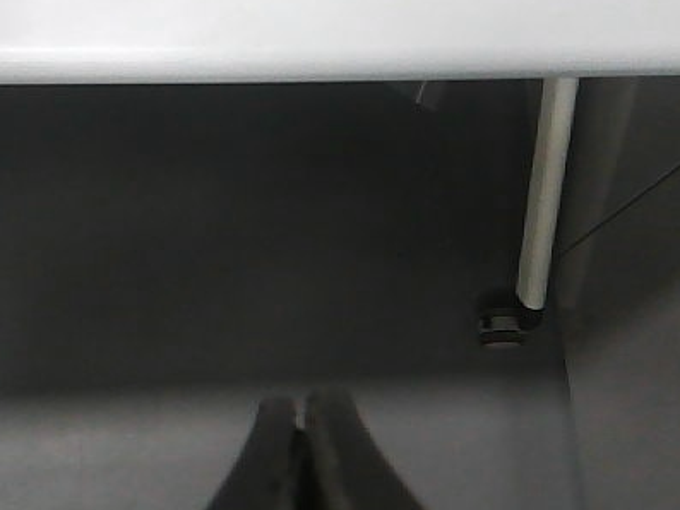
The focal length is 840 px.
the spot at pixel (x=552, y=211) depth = 98.7 centimetres.
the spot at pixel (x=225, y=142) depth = 113.6 centimetres.
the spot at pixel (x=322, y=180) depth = 115.0 centimetres.
